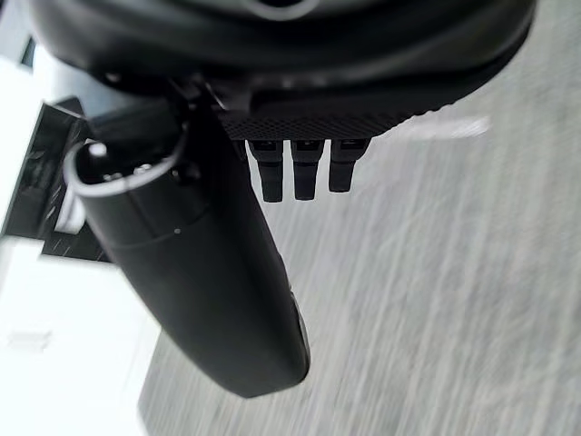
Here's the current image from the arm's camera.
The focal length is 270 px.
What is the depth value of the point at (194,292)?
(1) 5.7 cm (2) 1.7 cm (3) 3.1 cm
1

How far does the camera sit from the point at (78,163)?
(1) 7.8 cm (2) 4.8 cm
2

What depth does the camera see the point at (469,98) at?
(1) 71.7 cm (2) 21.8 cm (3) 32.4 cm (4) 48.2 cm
4

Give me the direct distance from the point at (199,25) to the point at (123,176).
2.7 cm

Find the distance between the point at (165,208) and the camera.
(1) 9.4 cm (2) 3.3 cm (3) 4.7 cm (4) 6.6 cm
3

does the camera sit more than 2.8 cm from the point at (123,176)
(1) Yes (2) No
1

